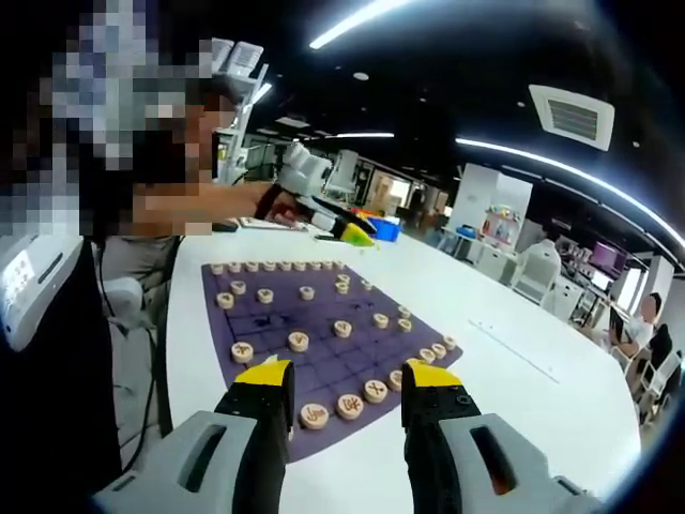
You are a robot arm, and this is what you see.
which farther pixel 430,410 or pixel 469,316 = Pixel 469,316.
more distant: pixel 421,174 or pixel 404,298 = Pixel 421,174.
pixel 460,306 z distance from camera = 541 mm.
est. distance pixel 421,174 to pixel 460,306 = 5530 mm.
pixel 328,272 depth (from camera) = 538 mm.
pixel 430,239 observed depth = 4487 mm.
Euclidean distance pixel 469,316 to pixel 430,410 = 521 mm.
